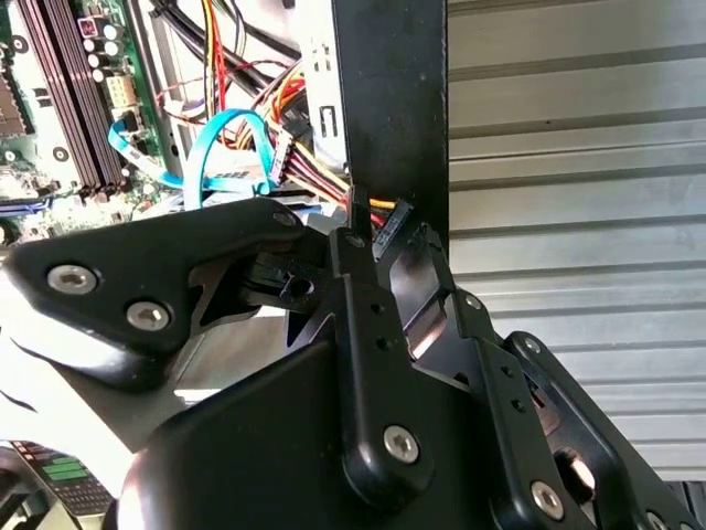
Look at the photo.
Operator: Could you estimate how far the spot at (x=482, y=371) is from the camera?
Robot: 9.1 cm
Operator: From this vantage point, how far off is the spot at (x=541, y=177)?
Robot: 32.5 cm
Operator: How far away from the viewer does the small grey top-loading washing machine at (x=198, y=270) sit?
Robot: I can't tell, because I don't see any small grey top-loading washing machine.
